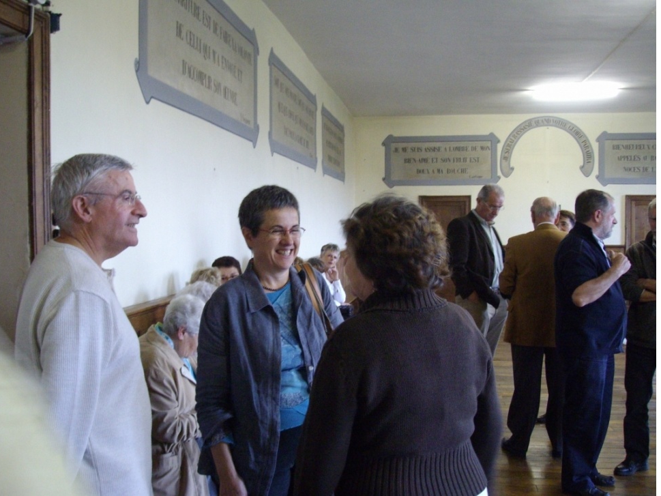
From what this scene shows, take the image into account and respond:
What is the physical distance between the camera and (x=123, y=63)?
8.65 ft

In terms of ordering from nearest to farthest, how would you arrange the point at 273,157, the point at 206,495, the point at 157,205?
the point at 206,495, the point at 157,205, the point at 273,157

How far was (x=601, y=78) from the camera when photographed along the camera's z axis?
812 centimetres

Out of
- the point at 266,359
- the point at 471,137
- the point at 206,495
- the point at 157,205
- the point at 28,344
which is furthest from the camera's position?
the point at 471,137

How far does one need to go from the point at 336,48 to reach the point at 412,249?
5614mm

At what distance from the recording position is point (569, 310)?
10.1ft

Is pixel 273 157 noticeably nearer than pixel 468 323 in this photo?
No

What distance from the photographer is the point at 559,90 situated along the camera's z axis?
879 cm

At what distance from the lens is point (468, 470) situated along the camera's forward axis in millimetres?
1262

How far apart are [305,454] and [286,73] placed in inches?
196

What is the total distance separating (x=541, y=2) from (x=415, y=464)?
4968mm

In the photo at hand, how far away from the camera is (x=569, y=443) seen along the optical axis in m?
3.20

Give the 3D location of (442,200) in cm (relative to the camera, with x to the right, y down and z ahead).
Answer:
(200, -84, 1075)

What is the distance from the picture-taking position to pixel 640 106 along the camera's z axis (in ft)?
32.9

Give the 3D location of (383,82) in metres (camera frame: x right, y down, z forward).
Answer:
(0.71, -2.22, 8.11)

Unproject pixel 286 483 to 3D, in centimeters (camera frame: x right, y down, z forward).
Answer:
(-13, 69, 175)

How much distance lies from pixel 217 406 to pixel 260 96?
3551 millimetres

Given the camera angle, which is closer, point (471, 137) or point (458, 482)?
point (458, 482)

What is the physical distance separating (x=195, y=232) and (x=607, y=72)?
6497 millimetres

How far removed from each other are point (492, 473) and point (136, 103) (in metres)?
2.19

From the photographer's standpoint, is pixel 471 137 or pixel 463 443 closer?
pixel 463 443

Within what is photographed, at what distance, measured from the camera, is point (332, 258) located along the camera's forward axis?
6.29m

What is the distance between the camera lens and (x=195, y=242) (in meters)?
3.53
